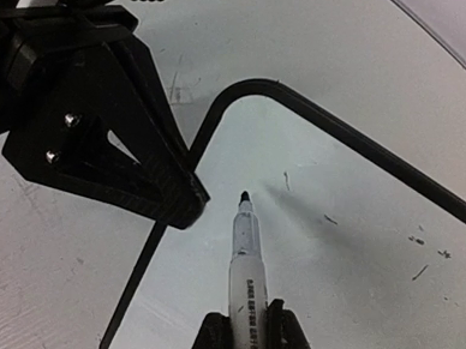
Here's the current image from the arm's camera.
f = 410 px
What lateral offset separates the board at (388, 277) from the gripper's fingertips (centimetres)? right: 5.1
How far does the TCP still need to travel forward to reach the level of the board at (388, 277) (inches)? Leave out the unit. 1.6
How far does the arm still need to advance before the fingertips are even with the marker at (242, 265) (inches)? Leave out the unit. 0.7
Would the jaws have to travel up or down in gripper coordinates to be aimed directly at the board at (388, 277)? down
